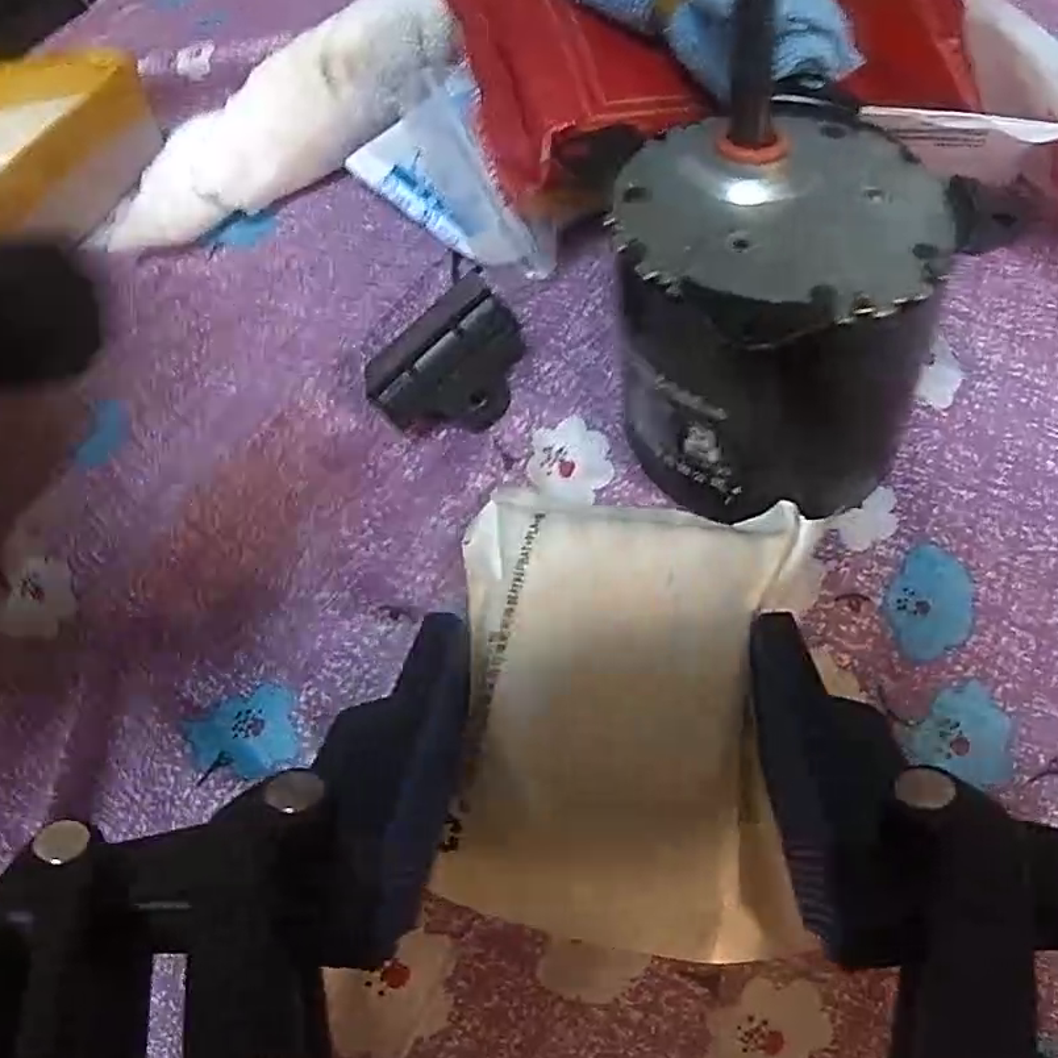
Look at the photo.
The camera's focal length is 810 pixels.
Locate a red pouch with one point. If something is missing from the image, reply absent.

559,49

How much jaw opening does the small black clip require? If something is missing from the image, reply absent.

about 33 mm

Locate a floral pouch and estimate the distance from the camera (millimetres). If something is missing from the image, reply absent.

absent

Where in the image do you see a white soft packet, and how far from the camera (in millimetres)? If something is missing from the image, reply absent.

615,723, 116 mm

